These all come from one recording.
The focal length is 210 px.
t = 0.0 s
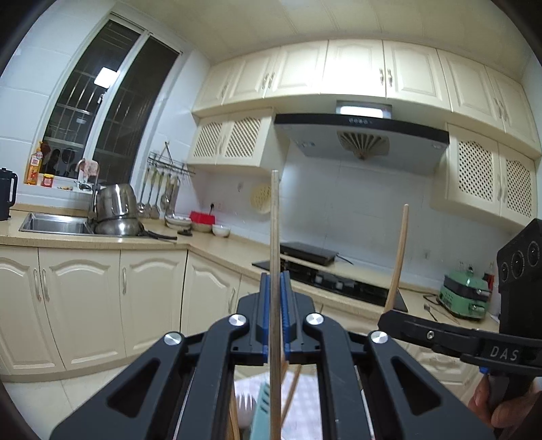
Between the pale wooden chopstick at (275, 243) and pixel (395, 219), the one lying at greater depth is pixel (395, 219).
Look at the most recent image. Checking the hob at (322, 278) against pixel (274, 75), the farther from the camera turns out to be pixel (274, 75).
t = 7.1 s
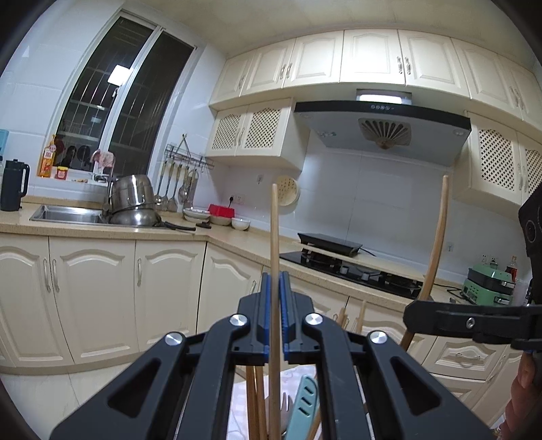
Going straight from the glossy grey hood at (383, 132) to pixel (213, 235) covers 1.106 metres.
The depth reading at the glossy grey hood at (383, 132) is 0.915 metres.
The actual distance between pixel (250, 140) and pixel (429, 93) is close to 1.176 metres.
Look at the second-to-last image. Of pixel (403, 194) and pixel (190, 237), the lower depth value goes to pixel (403, 194).
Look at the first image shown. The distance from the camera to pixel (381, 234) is 1.185 metres.
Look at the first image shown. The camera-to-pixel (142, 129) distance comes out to 1.249 metres.
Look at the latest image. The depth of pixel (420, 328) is 0.080 metres.
